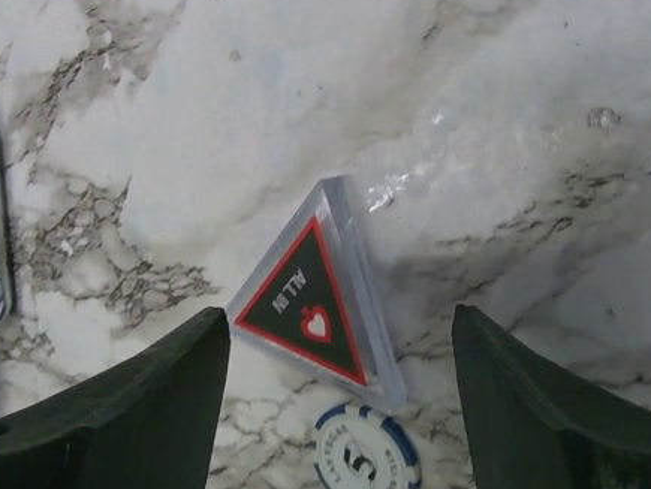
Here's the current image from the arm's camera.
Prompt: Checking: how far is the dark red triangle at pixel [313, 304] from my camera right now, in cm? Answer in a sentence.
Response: The camera sees the dark red triangle at pixel [313, 304] at a depth of 18.0 cm.

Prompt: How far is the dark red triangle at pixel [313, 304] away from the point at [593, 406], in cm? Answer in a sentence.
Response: The distance of the dark red triangle at pixel [313, 304] from the point at [593, 406] is about 10.8 cm.

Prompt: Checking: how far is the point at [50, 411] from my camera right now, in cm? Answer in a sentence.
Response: The estimated depth of the point at [50, 411] from the camera is 8.6 cm.

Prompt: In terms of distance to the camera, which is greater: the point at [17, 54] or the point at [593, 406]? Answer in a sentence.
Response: In this photo, of the point at [17, 54] and the point at [593, 406], the more distant one is the point at [17, 54].

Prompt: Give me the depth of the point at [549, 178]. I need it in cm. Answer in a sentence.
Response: The picture puts the point at [549, 178] at a depth of 14.1 cm.

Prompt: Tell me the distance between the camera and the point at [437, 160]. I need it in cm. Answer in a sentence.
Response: The distance from the camera to the point at [437, 160] is 15.8 cm.

